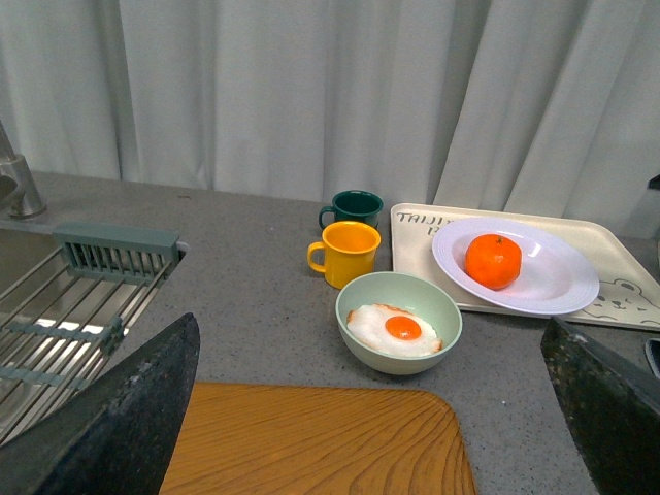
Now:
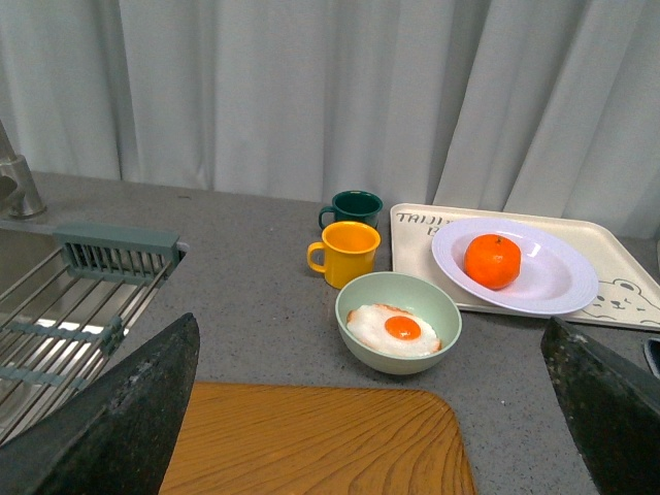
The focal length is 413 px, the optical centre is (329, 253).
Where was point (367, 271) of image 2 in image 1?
[367, 271]
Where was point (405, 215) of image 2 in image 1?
[406, 214]
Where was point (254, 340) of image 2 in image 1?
[254, 340]
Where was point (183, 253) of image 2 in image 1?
[183, 252]
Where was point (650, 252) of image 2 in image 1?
[650, 252]
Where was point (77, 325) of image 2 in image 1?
[77, 325]
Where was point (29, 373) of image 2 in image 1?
[29, 373]
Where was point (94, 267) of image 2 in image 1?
[94, 267]
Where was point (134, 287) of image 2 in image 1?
[134, 286]
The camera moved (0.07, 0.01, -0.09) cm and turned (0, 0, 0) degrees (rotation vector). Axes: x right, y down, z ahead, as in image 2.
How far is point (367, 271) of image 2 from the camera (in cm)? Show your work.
Same point in image 1: (367, 271)
Lens distortion: small
Corrected for the turn = (367, 271) rotated by (0, 0, 0) degrees = (367, 271)
Disparity in x = 367 - 367 = 0 px, too small to triangulate
Depth by eye ~ 53.7 cm
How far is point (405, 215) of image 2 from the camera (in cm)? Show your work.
Same point in image 1: (406, 214)
Lens distortion: small
Corrected for the turn = (406, 214) rotated by (0, 0, 0) degrees = (406, 214)
Disparity in x = 406 - 405 = 1 px, too small to triangulate
Depth by eye ~ 71.4 cm
